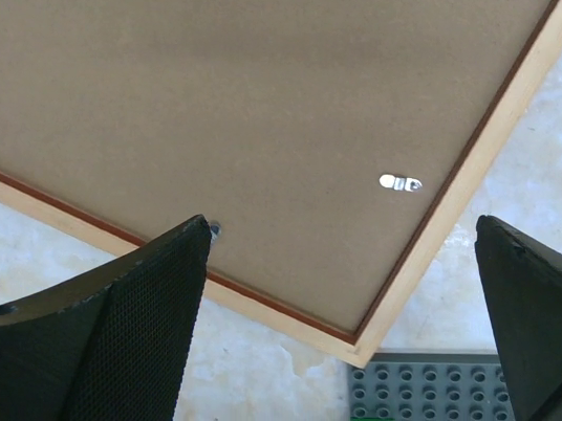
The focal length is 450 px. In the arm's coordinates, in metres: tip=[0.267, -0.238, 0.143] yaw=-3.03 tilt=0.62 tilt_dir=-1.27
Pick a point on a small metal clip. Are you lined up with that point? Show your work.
Small metal clip: pixel (393, 182)
Where the gripper would land if lowered straight down: (371, 151)
Error right in the picture ≈ 0.014 m
Error up in the picture ≈ -0.019 m
Picture right, in the arm's axes = (cos(yaw), sin(yaw)) = (cos(-3.03), sin(-3.03)) = (-0.994, -0.111)
Picture up, in the arm's axes = (-sin(yaw), cos(yaw)) = (0.111, -0.994)
Move = error right × picture right + error up × picture up = 0.014 × (-0.994, -0.111) + (-0.019) × (0.111, -0.994) = (-0.016, 0.017) m
New position = tip + move = (0.267, -0.238) + (-0.016, 0.017) = (0.251, -0.221) m
Distance to move = √((-0.016)² + 0.017²) = 0.023 m
Lined up (within 0.02 m)? 0.023 ≥ 0.02, so no
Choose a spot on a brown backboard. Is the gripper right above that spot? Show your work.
Brown backboard: pixel (211, 67)
Where the gripper would land if lowered straight down: (371, 151)
Error right in the picture ≈ -0.091 m
Error up in the picture ≈ 0.047 m
Picture right, in the arm's axes = (cos(yaw), sin(yaw)) = (cos(-3.03), sin(-3.03)) = (-0.994, -0.111)
Picture up, in the arm's axes = (-sin(yaw), cos(yaw)) = (0.111, -0.994)
Move = error right × picture right + error up × picture up = -0.091 × (-0.994, -0.111) + 0.047 × (0.111, -0.994) = (0.096, -0.037) m
New position = tip + move = (0.267, -0.238) + (0.096, -0.037) = (0.363, -0.275) m
Distance to move = √(0.096² + (-0.037)²) = 0.103 m
Lined up (within 0.02 m)? 0.103 ≥ 0.02, so no
